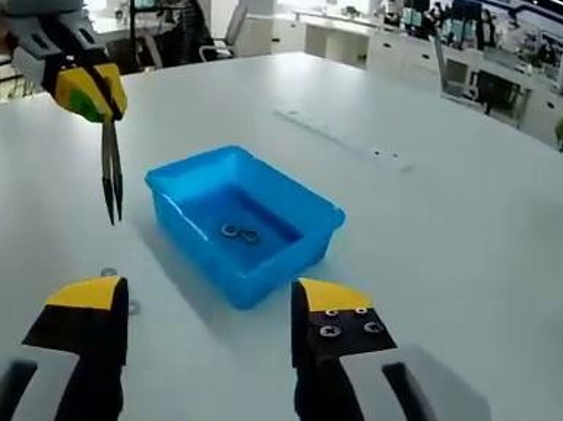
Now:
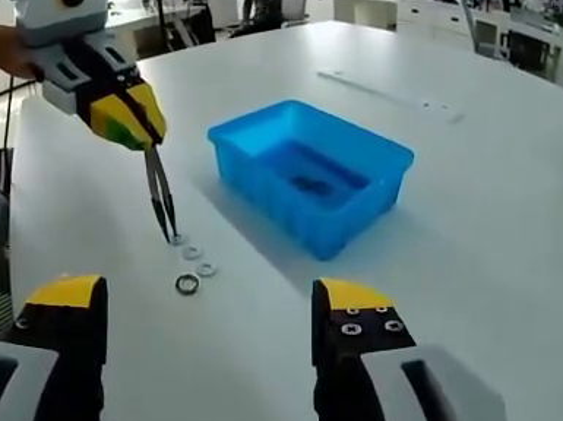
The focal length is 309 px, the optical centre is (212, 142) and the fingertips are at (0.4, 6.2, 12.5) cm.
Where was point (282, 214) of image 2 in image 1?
[207, 263]
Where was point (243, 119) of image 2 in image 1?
[183, 163]
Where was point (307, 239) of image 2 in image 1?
[228, 289]
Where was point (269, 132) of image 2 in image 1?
[210, 176]
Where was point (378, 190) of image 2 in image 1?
[305, 246]
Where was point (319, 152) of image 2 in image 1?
[256, 200]
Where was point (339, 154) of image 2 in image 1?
[275, 204]
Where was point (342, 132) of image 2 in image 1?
[279, 183]
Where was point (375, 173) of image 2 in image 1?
[305, 227]
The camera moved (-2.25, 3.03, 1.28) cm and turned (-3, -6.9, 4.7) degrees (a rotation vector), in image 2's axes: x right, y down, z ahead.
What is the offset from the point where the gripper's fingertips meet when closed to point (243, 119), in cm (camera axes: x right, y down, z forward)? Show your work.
Same point in image 1: (183, 163)
Lens distortion: small
With the camera's turn undone = (183, 163) rotated by (3, 6.9, -4.7) degrees = (221, 148)
Disparity in y = 148 − 119 = 29 px
Pixels from centre = 148 − 142 = 6 px
Depth = (focal length × move down − pixels from centre × move ahead) ÷ disparity = (309 × 3.03 − 6 × 1.28) ÷ 29 = (936.27 − 7.68) ÷ 29 = 928.59 ÷ 29 = 32.0 cm
Right of the camera = (x − centre x) × depth ÷ focal length = (243 − 212) × 32.0 ÷ 309 = 3.2 cm
Down from the camera = (y − centre y) × depth ÷ focal length = (119 − 142) × 32.0 ÷ 309 = -2.4 cm
From the fingertips = (right, down, depth) − fingertips = (3.2, -2.4, 32.0) − (0.4, 6.2, 12.5) = (2.8, -8.6, 19.5) cm
Between the fingers? no
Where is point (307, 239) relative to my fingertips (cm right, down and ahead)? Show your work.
Same point in image 1: (228, 289)
Lens distortion: too large to triangulate
Depth ≈ 21.8 cm
Right of the camera ≈ 7.2 cm
Down from the camera ≈ 7.3 cm
From the fingertips = (right, down, depth) − fingertips = (7.2, 7.3, 21.8) − (0.4, 6.2, 12.5) = (6.8, 1.1, 9.3) cm
Between the fingers? no
